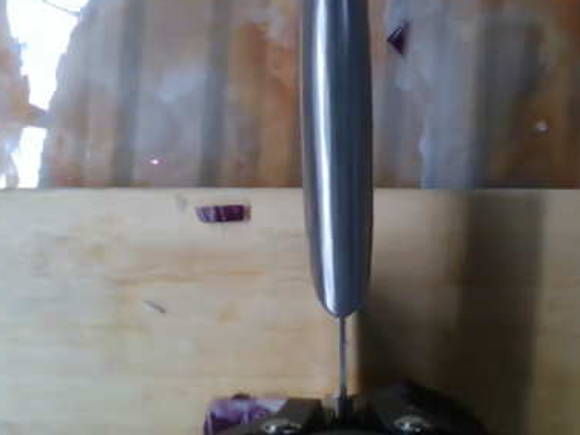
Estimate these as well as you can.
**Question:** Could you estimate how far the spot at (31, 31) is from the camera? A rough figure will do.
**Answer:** Approx. 13 in.

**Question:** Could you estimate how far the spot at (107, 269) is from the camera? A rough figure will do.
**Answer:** Approx. 12 in.

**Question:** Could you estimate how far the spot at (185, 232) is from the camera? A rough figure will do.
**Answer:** Approx. 12 in.

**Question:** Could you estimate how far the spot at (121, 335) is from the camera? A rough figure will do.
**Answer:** Approx. 12 in.

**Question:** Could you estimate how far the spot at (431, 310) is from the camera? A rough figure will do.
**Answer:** Approx. 11 in.

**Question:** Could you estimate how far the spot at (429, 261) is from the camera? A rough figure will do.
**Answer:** Approx. 11 in.

